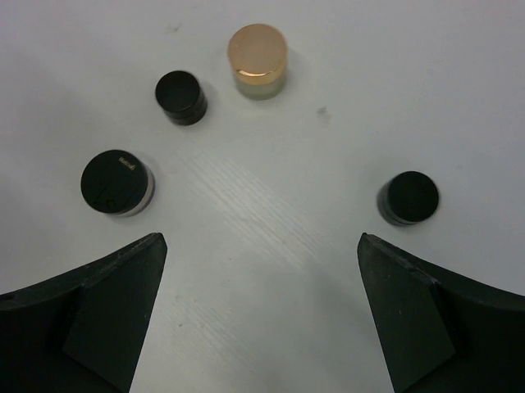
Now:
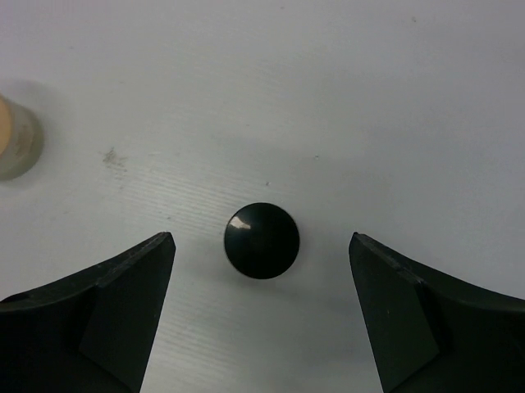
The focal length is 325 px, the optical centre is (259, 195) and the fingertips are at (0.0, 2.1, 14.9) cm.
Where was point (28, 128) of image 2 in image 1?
[285, 73]
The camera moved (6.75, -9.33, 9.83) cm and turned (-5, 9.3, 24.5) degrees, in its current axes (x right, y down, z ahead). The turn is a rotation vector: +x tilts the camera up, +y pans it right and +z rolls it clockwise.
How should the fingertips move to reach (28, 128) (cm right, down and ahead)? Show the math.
In image 1: (285, 73)
Lens distortion: small
With the camera's turn undone = (285, 73) rotated by (5, -9.3, -24.5) degrees = (172, 50)
Disparity in x = 172 - 28 = 144 px
Pixels from centre = 172 - 259 = -87 px
Depth = (focal length * move right - pixels from centre * move ahead) / disparity = (325 * 6.75 - (-87) * 9.83) / 144 = (2193.75 - (-855.21)) / 144 = 3048.96 / 144 = 21.2 cm
Right of the camera: about -15.4 cm
Down from the camera: about -4.4 cm
From the fingertips = (right, down, depth) - fingertips = (-15.4, -4.4, 21.2) - (0.0, 2.1, 14.9) = (-15.4, -6.5, 6.3) cm
Would the fingertips close on that exact spot? no
